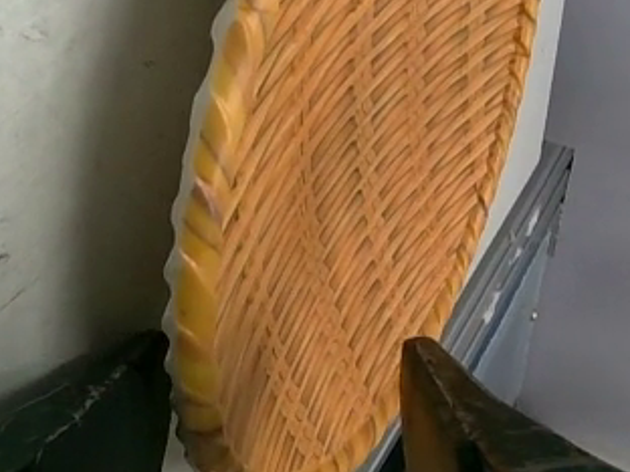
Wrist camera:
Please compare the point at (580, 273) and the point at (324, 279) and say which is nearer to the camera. point at (324, 279)
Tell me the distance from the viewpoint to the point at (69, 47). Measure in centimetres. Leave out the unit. 11.1
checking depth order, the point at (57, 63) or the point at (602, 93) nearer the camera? point at (57, 63)
